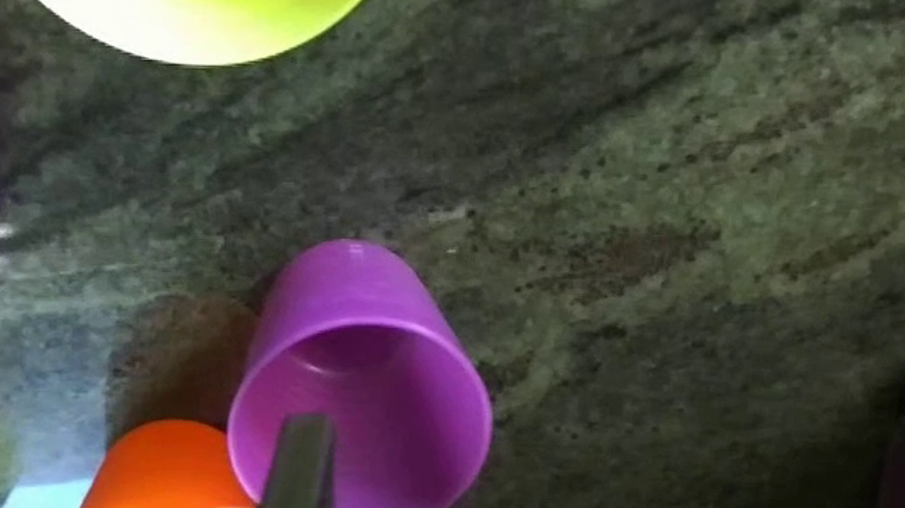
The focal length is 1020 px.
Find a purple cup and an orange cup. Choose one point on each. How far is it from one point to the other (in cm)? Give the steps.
Purple cup: pixel (359, 360), depth ~ 37.8 cm
Orange cup: pixel (166, 479), depth ~ 33.9 cm
Offset in the image plane ~ 7.3 cm
Depth offset = 37.8 - 33.9 = 3.9 cm
Straight-line distance = sqrt(offset in the image plane**2 + depth offset**2) = sqrt(7.3**2 + 3.9**2) = 8.3 cm
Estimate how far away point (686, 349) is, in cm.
39.8
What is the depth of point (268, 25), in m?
0.284
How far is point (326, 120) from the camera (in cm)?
33.7
